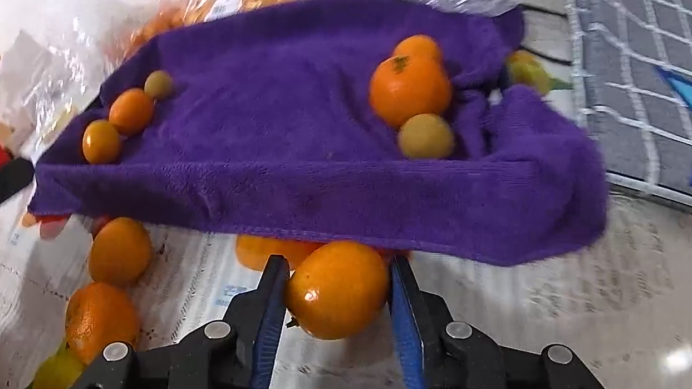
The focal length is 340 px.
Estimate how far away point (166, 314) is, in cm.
13.9
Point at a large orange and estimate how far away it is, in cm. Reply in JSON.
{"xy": [335, 292], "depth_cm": 10.1}
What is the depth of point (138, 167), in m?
0.156
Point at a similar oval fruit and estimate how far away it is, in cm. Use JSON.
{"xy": [101, 144], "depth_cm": 21.0}
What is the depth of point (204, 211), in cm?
15.9
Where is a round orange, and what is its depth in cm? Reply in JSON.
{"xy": [407, 86], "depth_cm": 16.0}
